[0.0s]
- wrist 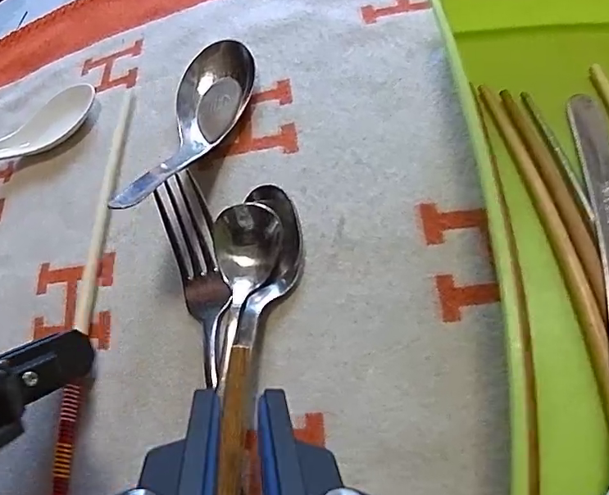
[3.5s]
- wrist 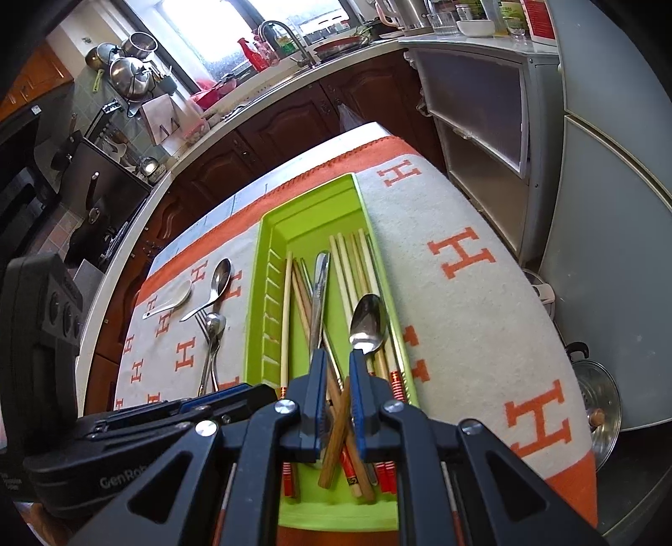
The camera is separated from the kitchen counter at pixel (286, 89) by 71.1 cm.
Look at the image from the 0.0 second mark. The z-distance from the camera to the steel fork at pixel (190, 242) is 18.7 cm.
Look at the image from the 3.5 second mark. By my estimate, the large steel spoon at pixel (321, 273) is 24.6 cm from the camera.
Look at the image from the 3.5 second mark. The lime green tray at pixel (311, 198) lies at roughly 27.2 cm from the camera.
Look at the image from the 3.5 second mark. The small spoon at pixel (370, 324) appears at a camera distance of 18.3 cm.
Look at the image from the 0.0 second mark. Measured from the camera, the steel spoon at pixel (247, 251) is 17.9 cm away.
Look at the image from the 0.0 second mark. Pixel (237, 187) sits 20.5 cm from the camera.
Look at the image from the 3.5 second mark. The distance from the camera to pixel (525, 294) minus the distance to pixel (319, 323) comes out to -5.9 cm.
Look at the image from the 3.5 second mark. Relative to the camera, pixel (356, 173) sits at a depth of 33.0 cm.
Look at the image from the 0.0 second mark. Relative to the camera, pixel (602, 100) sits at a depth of 17.1 cm.
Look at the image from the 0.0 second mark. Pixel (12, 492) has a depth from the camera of 17.0 cm.
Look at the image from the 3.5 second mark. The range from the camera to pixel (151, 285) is 49.6 cm.
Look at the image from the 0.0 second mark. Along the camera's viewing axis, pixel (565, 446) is 12.8 cm out.
